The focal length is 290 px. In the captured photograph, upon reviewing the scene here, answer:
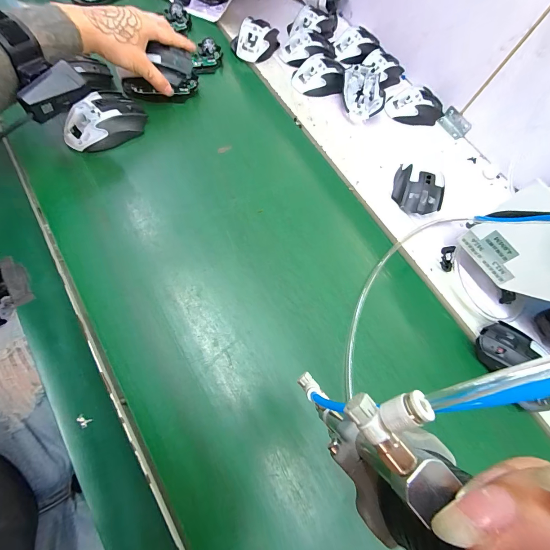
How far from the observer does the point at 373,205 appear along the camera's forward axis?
1.487 feet

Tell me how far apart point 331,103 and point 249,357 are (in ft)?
1.565

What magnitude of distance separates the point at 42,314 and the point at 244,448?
25.7 centimetres

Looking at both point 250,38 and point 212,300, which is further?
point 250,38

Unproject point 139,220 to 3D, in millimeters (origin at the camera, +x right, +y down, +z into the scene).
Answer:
(-177, -70, 373)

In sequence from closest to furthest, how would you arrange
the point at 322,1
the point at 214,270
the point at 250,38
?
the point at 214,270 < the point at 250,38 < the point at 322,1

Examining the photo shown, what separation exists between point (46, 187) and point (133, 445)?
0.336 metres

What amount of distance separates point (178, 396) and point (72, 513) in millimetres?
249

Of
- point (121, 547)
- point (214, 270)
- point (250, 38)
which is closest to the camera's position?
point (121, 547)

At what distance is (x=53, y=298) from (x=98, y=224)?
0.104 meters

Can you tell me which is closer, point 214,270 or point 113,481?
point 113,481

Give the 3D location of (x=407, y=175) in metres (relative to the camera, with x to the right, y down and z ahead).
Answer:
(0.209, -0.157, 0.453)

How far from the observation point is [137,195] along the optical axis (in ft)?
1.273

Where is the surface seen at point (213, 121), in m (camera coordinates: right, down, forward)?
(-0.101, -0.249, 0.467)

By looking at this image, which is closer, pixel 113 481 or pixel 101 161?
pixel 113 481

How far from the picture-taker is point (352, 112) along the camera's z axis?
0.519 m

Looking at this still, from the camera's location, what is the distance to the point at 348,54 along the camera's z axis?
0.580m

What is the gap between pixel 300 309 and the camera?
14.37 inches

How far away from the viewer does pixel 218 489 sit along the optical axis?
27.9 centimetres

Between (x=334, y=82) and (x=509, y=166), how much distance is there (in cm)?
35.3

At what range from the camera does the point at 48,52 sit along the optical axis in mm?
316

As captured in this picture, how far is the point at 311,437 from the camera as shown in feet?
1.042

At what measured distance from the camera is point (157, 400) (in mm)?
303
